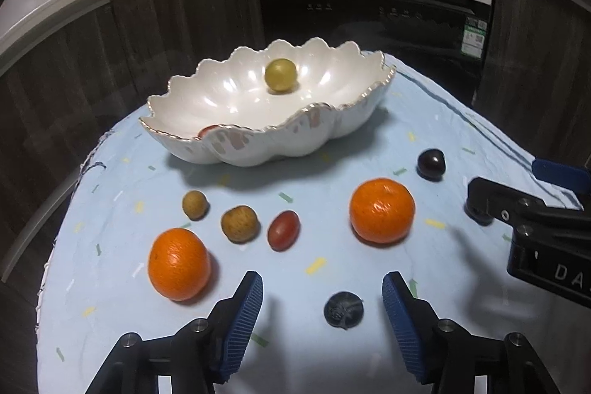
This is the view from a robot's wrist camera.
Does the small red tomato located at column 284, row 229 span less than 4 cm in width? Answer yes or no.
Yes
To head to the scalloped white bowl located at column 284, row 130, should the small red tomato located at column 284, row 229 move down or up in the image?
up
